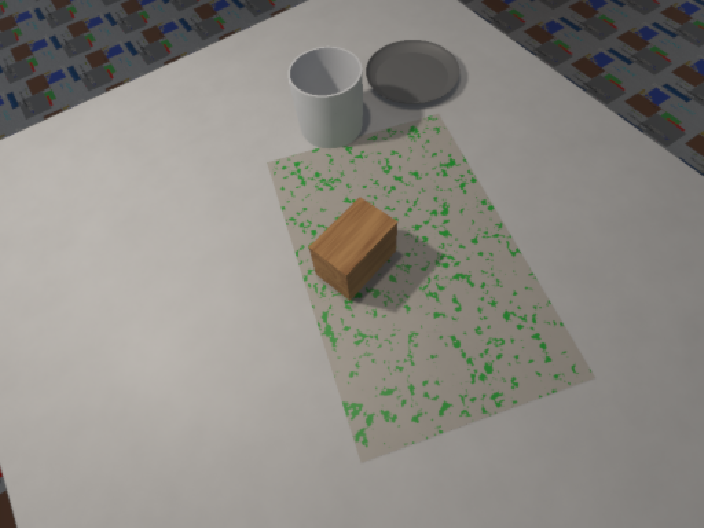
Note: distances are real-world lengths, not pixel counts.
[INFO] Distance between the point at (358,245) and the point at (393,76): 13.7 in
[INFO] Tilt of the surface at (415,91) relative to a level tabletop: 0 deg
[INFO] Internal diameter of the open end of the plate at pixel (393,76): 5.5 in
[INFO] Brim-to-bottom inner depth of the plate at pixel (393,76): 0.4 in
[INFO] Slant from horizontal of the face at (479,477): 0 deg
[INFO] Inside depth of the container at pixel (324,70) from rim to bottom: 3.5 in
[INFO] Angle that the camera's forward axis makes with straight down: 29 deg
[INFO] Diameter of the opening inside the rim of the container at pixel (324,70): 3.5 in
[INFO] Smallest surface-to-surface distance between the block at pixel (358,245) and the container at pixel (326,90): 5.3 in
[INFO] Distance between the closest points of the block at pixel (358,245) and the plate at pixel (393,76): 8.4 in
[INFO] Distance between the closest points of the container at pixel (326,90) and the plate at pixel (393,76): 1.5 in
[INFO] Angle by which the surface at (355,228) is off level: 0 deg
